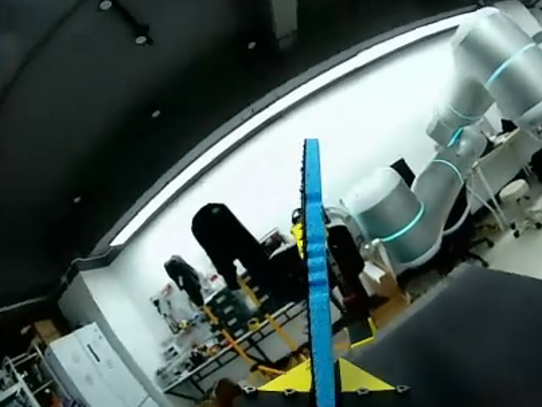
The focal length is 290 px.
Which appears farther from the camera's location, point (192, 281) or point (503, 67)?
point (192, 281)

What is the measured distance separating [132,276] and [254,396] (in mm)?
4061

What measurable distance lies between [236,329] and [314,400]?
9.742 ft

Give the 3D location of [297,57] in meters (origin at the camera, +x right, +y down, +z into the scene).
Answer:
(0.238, -1.786, 3.112)

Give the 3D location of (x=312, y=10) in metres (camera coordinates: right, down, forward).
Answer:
(0.364, -2.456, 2.938)

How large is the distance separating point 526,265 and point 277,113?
2.998 meters

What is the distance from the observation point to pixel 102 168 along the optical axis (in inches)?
124.23

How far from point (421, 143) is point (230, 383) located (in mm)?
3904

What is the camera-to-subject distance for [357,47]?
120.24 inches

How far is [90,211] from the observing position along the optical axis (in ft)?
10.675

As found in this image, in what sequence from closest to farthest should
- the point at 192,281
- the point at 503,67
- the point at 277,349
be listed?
the point at 503,67, the point at 192,281, the point at 277,349

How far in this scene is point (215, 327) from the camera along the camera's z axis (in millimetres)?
2678

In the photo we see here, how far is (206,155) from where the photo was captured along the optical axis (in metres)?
3.059

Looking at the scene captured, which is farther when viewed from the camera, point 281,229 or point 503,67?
point 281,229

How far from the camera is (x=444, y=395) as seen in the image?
391 mm

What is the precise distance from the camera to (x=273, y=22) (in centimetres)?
241.0

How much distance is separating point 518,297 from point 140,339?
149.65 inches

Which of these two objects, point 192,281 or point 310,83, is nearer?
point 192,281

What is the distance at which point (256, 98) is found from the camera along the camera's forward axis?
3137mm

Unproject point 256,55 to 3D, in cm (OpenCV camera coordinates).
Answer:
(-25.6, -181.4, 315.0)

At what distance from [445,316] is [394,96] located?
323.0 cm

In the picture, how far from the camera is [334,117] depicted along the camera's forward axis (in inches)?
128.80

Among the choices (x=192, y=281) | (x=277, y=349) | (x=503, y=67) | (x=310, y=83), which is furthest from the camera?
(x=277, y=349)
